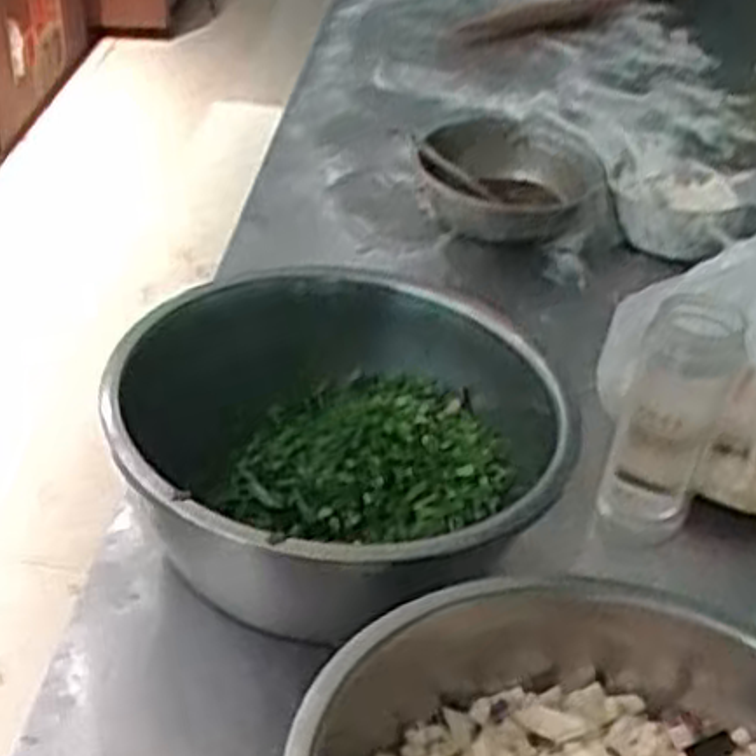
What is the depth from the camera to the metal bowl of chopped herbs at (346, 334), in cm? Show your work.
Edge pixels: (102, 436), (579, 436)
True span across the view ≈ 33.0 cm
Span in pixels = 579 - 102 = 477 px
Focal length ≈ 1190 px
Distance = focal length × true span / span in pixels = 1190 × 33.0 / 477 = 82.3 cm
